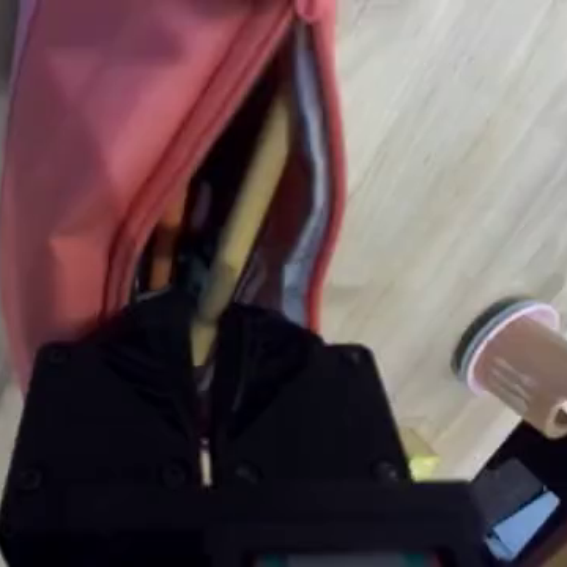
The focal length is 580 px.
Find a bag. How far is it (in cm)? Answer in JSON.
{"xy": [174, 92], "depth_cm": 16.3}
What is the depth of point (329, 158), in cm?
17.8
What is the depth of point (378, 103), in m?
0.273
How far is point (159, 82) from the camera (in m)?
0.158
